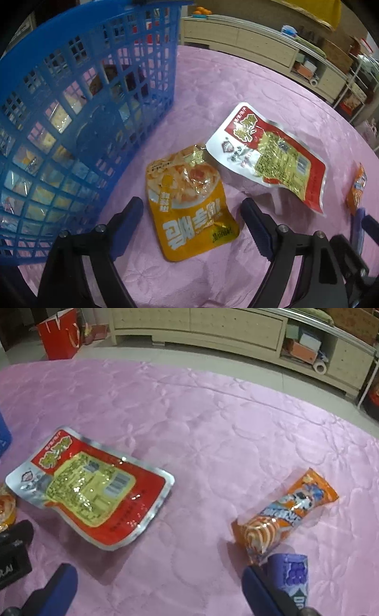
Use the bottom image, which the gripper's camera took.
z offset the point at column 170, row 487 from the point at column 137, row 561:
0.037 meters
the orange lollipop-print wrapper at column 284, row 511 range from camera:
0.149 meters
the point at column 304, row 443 camera depth:
0.228 meters
the point at column 149, row 453 camera range:
0.205 meters
less depth (the point at column 314, row 366 vs the point at column 16, row 517):
the point at column 16, row 517
the point at column 298, row 574 depth from viewpoint:
0.122 meters
